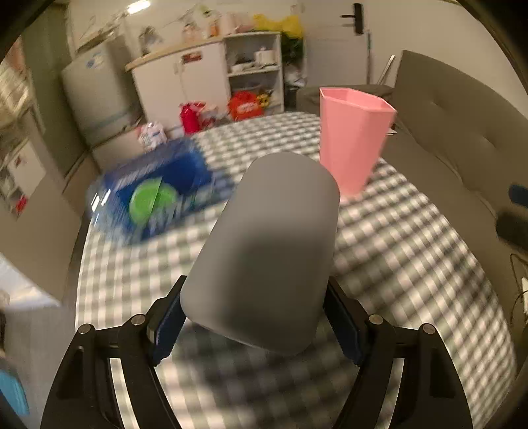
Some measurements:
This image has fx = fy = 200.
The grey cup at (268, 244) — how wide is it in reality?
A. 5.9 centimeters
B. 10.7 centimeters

A

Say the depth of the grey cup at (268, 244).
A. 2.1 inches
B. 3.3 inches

B

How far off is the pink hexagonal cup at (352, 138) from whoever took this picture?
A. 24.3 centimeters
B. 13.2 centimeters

B

